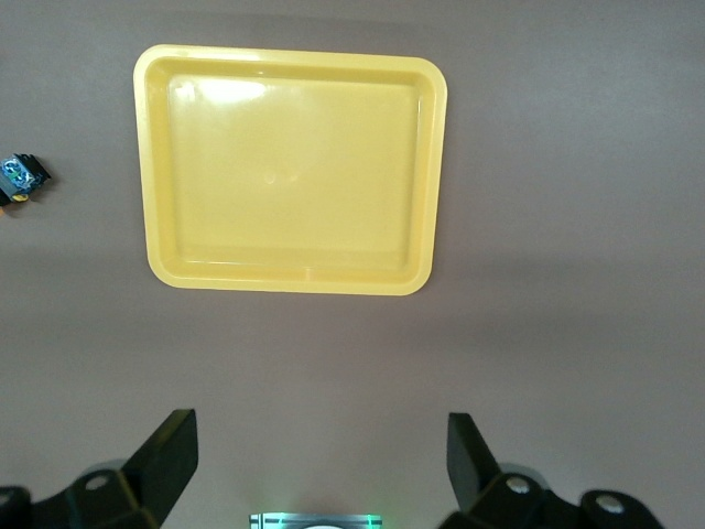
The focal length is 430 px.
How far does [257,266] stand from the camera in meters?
0.528

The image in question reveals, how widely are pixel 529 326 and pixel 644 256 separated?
0.168 m

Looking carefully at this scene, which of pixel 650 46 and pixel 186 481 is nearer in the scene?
pixel 186 481

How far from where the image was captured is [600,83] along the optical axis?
1.581ft

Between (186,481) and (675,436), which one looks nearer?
(186,481)

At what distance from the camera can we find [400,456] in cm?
60.3

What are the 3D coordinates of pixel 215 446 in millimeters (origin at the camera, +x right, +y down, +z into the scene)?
(-196, 253, 593)

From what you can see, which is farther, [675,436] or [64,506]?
[675,436]

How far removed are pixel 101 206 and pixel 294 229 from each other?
23.2 cm

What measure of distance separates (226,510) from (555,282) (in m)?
0.565

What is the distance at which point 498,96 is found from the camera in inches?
19.04

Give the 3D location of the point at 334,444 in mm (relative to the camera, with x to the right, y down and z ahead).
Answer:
(-29, 250, 595)

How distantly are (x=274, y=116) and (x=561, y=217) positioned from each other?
1.193 feet

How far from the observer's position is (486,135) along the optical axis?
494 mm

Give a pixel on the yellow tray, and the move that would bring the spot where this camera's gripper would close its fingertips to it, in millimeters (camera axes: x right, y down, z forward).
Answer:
[292,166], offset (-63, -176, 337)

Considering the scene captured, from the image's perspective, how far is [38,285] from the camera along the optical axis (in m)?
0.529

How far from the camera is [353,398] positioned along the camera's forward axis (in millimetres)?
578

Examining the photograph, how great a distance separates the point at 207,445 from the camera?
0.592 meters
